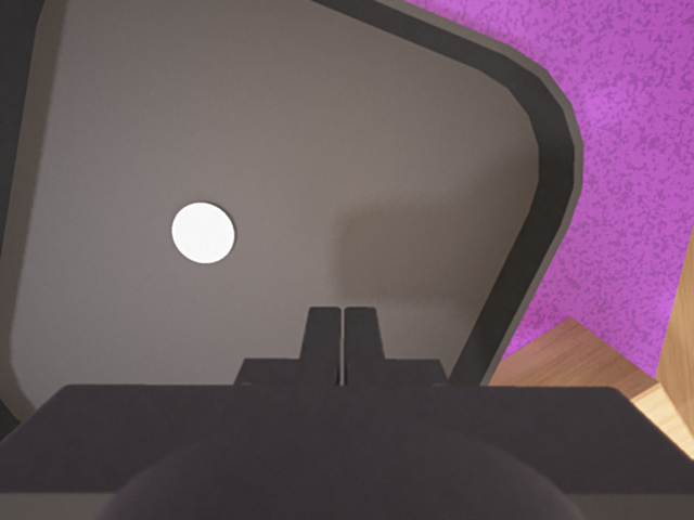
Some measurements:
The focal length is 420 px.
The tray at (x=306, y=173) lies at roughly 14.6 centimeters from the camera.
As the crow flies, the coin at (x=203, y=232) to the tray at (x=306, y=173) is 4.3 centimeters.
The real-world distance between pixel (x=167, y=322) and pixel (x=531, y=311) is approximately 14.2 centimeters.
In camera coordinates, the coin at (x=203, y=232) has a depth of 15.0 centimeters.
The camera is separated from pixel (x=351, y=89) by 13.9 centimeters.
